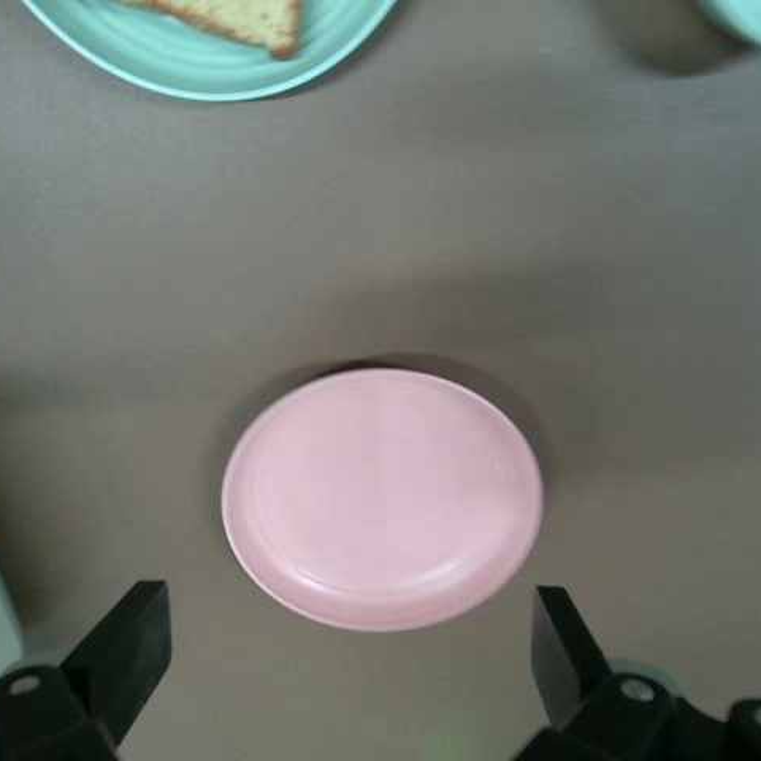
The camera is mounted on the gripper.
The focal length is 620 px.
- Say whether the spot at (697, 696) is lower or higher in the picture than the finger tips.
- lower
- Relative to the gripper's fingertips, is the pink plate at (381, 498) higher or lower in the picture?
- higher
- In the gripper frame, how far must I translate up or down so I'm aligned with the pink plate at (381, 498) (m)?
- 0.031 meters down
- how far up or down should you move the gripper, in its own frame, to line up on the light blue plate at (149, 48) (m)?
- 0.209 meters up
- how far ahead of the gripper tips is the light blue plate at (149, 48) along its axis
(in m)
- 0.138 meters
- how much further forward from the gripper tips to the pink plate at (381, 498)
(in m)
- 0.237 meters
